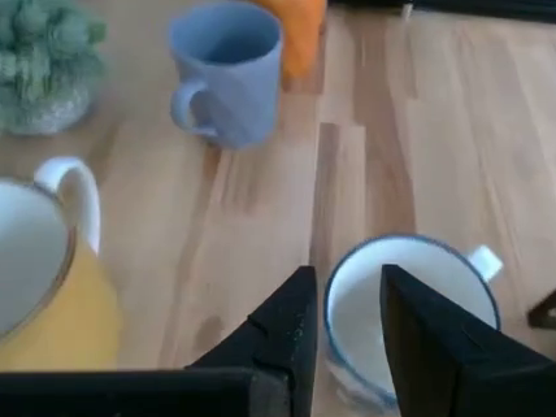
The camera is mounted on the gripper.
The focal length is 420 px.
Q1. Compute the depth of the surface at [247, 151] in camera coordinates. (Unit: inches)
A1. 15.5 in

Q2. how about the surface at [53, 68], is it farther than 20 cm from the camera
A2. Yes

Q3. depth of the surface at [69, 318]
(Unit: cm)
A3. 21.2 cm

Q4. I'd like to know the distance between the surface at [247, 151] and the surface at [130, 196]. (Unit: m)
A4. 0.109 m

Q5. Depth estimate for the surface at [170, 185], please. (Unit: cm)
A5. 37.2 cm

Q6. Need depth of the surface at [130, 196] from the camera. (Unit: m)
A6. 0.365 m

